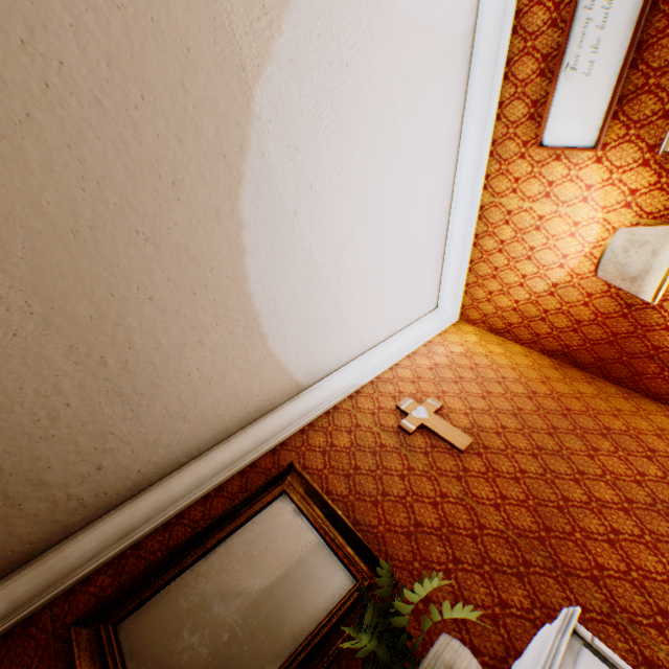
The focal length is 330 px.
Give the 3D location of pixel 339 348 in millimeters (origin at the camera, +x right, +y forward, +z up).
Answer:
(42, 3018, -127)

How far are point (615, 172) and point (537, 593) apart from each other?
8.95 ft

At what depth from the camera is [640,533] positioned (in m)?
1.95

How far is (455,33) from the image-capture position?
2.44 meters

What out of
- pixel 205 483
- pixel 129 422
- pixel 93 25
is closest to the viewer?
pixel 93 25

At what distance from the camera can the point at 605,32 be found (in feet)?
6.91

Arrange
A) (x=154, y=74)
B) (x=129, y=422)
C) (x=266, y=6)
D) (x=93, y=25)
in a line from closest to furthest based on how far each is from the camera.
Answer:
1. (x=93, y=25)
2. (x=154, y=74)
3. (x=266, y=6)
4. (x=129, y=422)

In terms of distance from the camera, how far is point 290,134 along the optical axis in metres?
1.92

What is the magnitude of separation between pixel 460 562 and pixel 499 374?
174cm

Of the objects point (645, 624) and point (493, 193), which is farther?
point (493, 193)

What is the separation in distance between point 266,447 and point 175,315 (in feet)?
4.02

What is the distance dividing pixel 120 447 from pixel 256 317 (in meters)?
1.13

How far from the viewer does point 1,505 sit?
5.57 ft

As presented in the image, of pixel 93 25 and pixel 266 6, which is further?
pixel 266 6

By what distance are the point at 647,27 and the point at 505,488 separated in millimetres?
2950

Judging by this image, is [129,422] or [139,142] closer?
[139,142]

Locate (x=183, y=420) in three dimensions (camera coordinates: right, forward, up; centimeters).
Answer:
(-100, 222, -57)

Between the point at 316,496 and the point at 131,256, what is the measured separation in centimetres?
178

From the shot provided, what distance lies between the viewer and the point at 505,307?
3.40 meters

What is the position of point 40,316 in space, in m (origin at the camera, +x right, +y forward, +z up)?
(-1.31, 1.49, 0.08)

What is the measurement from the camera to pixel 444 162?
9.68 ft

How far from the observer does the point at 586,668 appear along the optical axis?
3.16ft

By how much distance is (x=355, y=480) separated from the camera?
7.63ft
